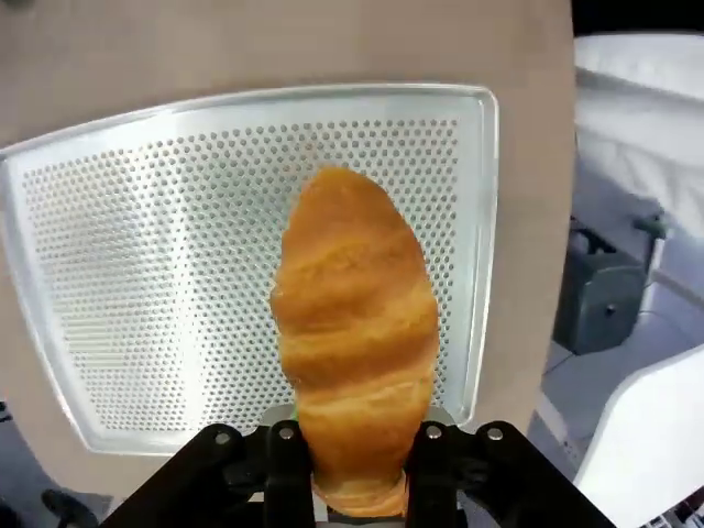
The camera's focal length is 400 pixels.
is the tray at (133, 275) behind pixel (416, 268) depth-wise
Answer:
yes
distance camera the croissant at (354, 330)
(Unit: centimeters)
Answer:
9.7 cm, roughly.
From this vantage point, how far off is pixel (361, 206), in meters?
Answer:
That's 0.101 m.
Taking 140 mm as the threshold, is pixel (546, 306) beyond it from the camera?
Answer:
yes
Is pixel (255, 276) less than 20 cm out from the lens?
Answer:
no
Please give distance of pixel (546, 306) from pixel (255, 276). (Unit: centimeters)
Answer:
Roughly 26.0 cm in a straight line.
